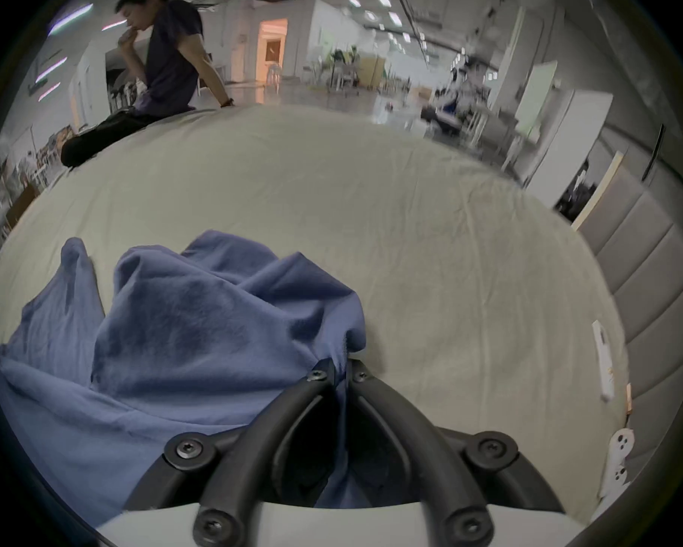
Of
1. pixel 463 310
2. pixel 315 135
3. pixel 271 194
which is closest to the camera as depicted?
pixel 463 310

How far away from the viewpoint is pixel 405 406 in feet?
0.216

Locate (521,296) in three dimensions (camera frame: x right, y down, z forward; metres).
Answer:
(0.236, 0.031, 0.214)

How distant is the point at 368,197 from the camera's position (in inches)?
10.37

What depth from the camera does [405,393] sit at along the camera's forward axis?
0.127 metres

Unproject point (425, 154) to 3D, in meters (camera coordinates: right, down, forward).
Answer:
(0.225, -0.317, 0.483)

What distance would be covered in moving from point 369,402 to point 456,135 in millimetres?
4226

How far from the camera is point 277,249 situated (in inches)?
7.06

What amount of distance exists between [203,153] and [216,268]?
0.900ft

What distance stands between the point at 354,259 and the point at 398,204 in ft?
0.424

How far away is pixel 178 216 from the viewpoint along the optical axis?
0.589ft

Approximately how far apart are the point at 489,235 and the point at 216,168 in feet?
1.403

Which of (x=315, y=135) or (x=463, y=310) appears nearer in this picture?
(x=463, y=310)

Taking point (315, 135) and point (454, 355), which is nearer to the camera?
point (454, 355)

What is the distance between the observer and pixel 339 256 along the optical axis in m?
0.190

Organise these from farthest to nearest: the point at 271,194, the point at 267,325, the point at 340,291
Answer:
the point at 271,194 → the point at 340,291 → the point at 267,325

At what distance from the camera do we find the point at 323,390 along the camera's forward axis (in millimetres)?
81

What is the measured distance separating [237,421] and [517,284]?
0.338 m

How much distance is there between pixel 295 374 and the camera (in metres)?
0.121

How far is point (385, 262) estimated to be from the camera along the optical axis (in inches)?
7.77

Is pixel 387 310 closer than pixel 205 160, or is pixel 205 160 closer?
pixel 387 310

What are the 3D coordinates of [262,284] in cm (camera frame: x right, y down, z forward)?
(-5.6, 0.8, 14.4)

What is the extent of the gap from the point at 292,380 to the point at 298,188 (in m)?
0.214
